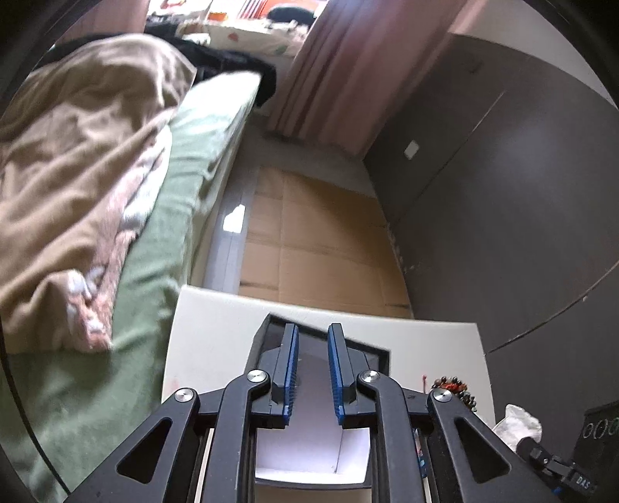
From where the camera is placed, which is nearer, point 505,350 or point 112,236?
point 112,236

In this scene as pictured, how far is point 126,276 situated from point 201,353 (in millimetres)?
110

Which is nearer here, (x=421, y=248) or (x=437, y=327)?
(x=437, y=327)

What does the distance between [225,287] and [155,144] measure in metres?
0.492

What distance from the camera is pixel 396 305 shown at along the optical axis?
90.8cm

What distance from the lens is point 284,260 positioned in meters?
0.831

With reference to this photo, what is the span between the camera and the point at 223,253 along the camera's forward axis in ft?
2.462

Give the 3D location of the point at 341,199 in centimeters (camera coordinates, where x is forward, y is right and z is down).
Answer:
(116.4, 15.1, -34.9)

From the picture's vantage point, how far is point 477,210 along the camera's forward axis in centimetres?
68.4

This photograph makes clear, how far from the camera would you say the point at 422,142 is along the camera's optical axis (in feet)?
3.210

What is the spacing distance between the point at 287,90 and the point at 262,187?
620 millimetres

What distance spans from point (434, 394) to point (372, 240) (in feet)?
3.468

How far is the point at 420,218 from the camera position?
969mm

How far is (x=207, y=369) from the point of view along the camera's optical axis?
170mm

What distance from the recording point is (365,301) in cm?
86.0

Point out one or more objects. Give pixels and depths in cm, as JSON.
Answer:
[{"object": "white counter", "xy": [209, 332], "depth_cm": 18.7}, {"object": "open black jewelry box", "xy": [320, 444], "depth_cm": 16.6}]

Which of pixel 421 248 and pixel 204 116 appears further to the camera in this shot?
pixel 421 248

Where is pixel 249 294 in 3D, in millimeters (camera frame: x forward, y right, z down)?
(711, -187, 78)
